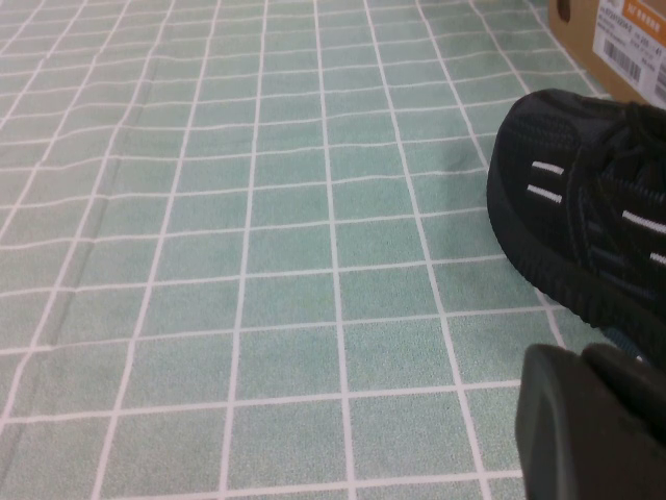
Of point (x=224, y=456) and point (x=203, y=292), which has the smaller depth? point (x=224, y=456)
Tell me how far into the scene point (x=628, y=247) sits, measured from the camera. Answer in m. 0.248
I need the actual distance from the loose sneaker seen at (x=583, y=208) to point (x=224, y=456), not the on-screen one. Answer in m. 0.179
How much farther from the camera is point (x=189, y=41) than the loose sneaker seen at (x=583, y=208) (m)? 0.286
